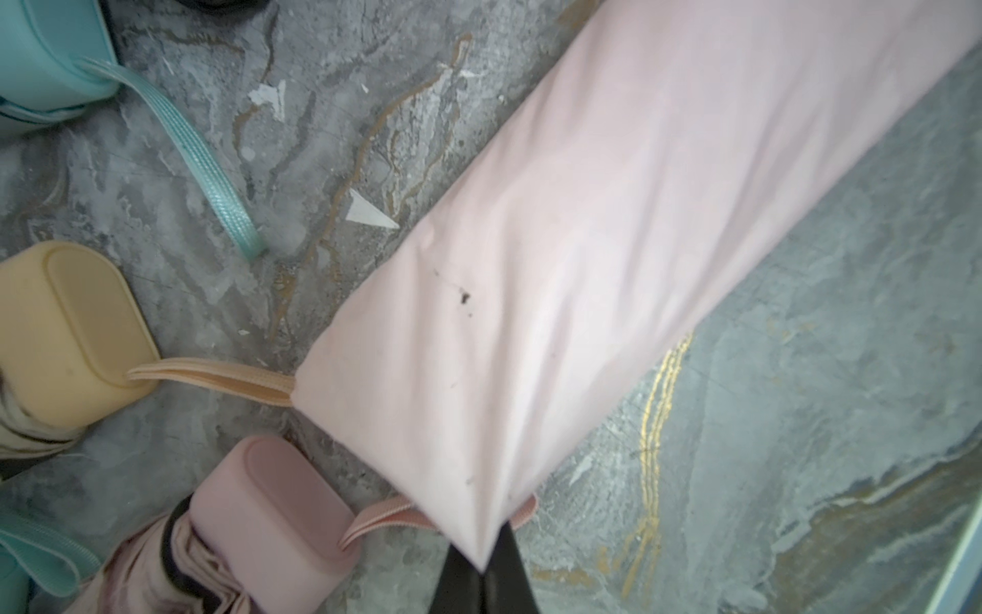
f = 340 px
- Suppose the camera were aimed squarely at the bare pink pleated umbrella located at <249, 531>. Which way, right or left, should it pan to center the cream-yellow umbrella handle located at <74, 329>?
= left
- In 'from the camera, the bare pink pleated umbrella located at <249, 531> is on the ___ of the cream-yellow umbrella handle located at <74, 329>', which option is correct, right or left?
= right
